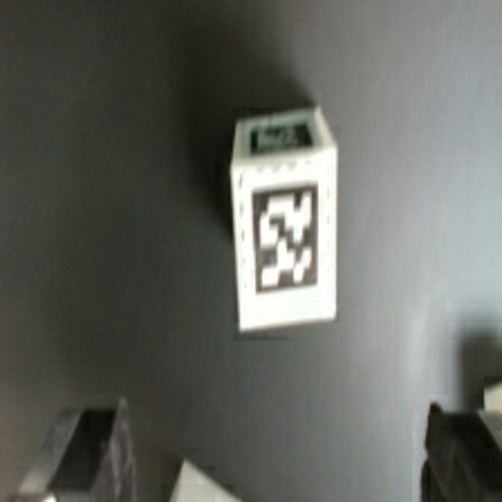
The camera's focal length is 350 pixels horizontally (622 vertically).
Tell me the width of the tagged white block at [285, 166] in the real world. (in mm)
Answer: Approximately 30 millimeters.
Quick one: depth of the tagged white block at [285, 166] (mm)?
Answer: 101 millimeters, roughly.
